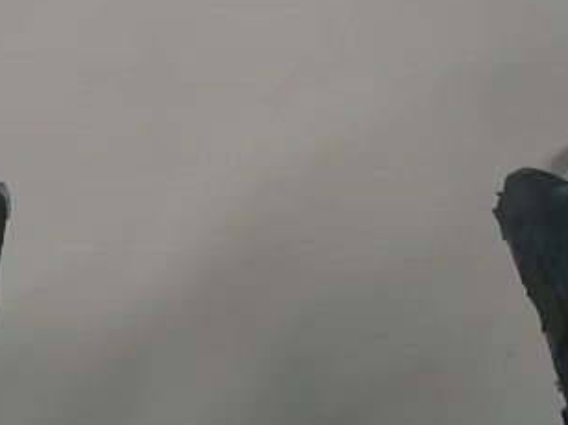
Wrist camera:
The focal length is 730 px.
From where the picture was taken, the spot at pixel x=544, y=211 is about 9.6 cm away.
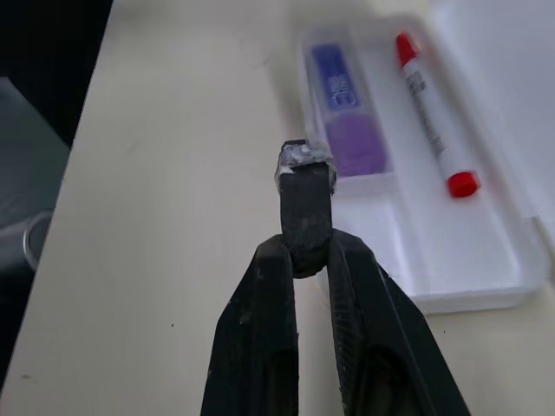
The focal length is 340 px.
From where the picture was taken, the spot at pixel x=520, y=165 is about 16.8 cm away.
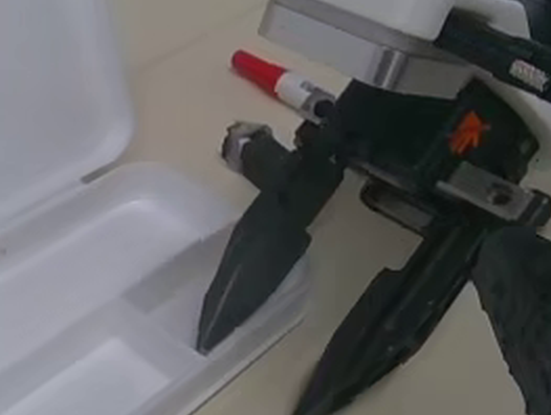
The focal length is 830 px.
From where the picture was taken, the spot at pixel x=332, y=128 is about 26.6 cm away.
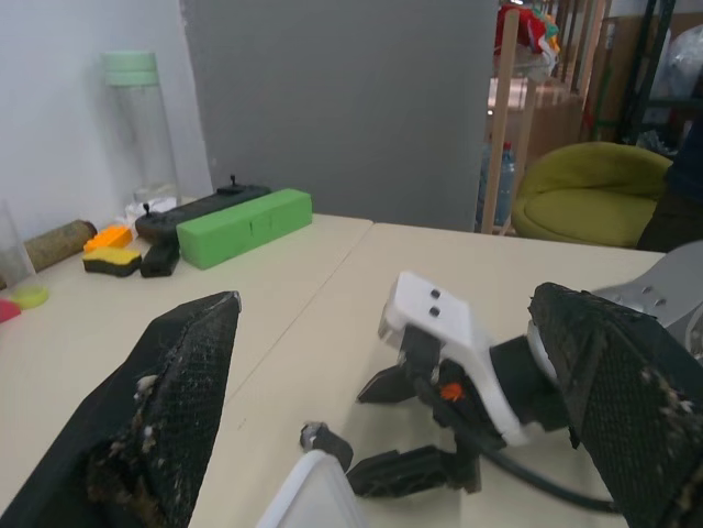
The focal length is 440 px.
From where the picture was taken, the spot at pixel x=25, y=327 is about 46.9 cm away.
